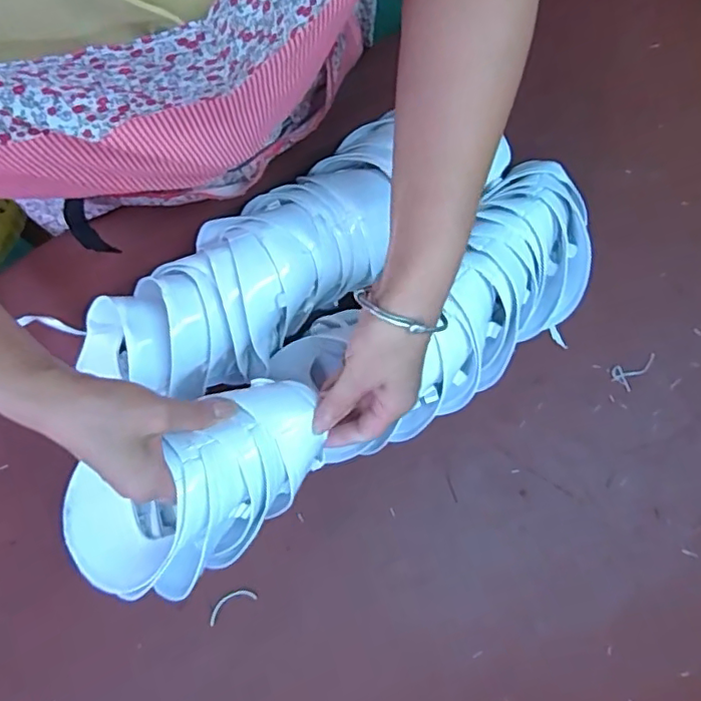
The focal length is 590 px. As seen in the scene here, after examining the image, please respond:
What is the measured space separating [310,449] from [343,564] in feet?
0.542

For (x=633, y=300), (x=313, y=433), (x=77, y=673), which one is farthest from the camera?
(x=633, y=300)

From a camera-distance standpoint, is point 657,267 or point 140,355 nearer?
point 140,355

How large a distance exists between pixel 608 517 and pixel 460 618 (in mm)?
168

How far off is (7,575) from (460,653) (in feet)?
1.380

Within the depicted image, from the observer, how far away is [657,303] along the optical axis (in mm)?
626

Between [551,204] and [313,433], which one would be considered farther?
[551,204]

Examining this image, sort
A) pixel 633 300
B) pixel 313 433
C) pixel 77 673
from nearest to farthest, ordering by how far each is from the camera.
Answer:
pixel 313 433, pixel 77 673, pixel 633 300

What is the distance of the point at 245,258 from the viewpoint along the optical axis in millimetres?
496

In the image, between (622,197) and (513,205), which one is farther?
(622,197)

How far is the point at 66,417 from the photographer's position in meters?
0.374

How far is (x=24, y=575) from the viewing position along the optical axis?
54.8 centimetres

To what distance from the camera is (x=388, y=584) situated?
1.862 ft

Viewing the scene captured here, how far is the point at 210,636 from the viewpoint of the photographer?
1.814 feet

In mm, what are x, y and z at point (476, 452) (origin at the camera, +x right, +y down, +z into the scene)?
(122, 98, 584)

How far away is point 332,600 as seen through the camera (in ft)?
1.870

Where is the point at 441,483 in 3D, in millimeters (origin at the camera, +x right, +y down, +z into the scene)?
(87, 127, 579)

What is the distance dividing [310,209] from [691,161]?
449mm

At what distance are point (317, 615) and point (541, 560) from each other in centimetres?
21.5

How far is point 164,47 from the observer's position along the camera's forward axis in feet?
0.681

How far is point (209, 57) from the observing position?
0.741 feet

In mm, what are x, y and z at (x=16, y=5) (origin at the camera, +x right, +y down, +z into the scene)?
(-104, -107, 177)

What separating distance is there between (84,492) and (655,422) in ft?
1.747
